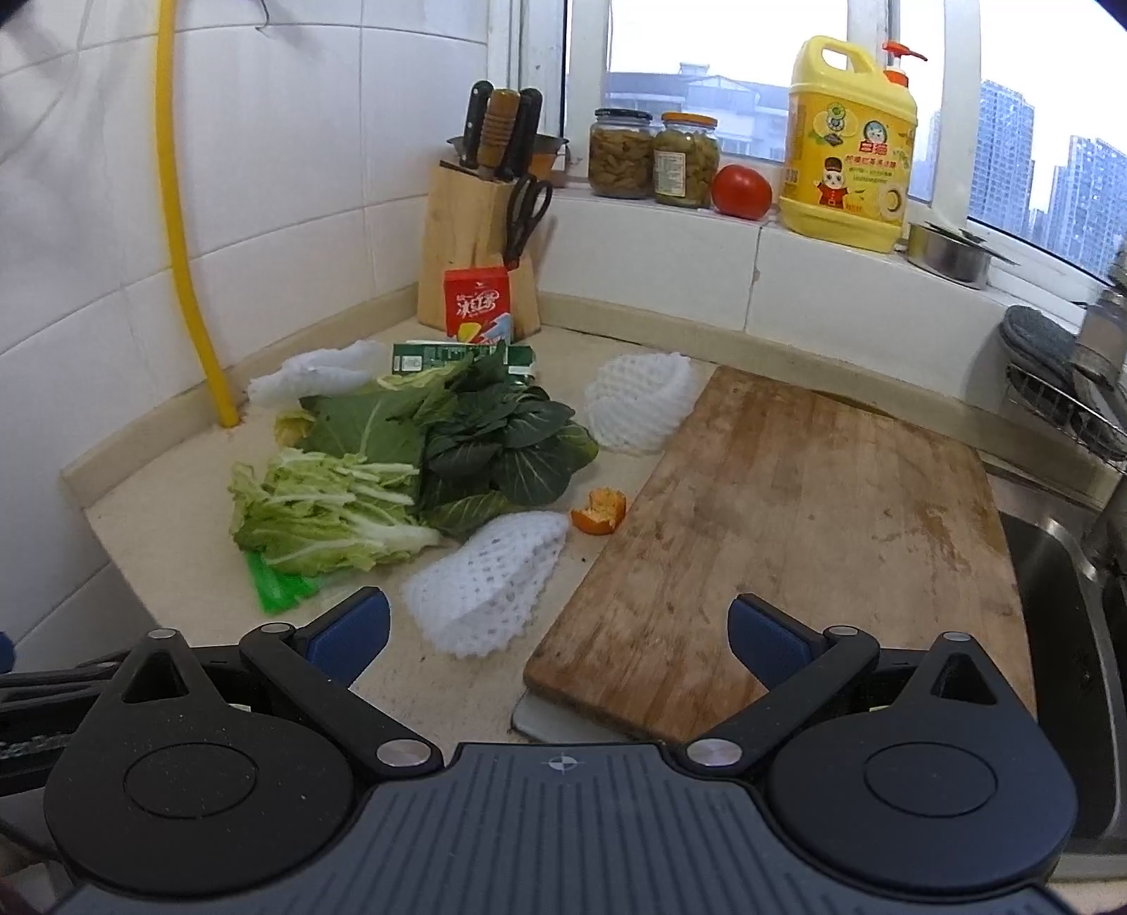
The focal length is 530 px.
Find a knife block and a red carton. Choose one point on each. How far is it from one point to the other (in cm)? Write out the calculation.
Knife block: pixel (463, 233), depth ~ 54.0 cm
Red carton: pixel (479, 316), depth ~ 50.7 cm
Offset in the image plane ~ 11.5 cm
Depth offset = 54.0 - 50.7 = 3.3 cm
Straight-line distance = sqrt(offset in the image plane**2 + depth offset**2) = sqrt(11.5**2 + 3.3**2) = 12.0 cm
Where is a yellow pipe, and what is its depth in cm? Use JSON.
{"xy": [225, 392], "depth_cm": 43.5}
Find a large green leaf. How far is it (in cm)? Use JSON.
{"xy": [534, 421], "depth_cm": 34.1}
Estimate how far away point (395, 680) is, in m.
0.249
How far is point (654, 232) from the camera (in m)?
0.551
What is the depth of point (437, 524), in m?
0.326
